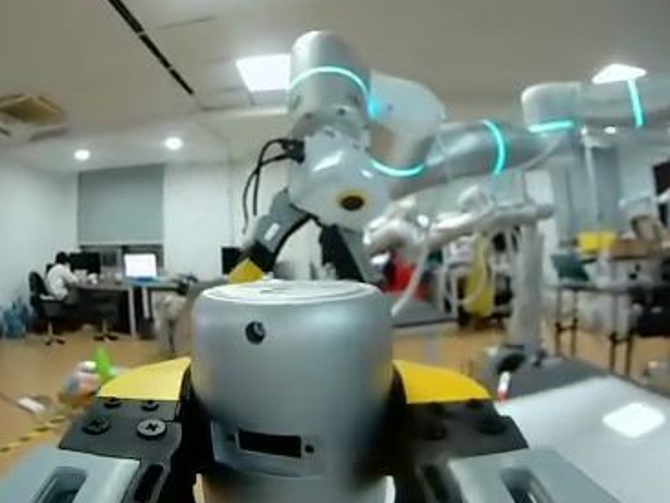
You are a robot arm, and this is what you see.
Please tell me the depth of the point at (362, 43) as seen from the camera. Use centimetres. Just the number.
272.7
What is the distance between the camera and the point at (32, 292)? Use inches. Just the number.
157.4
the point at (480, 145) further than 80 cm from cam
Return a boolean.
False
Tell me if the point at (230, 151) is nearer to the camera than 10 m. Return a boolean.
True
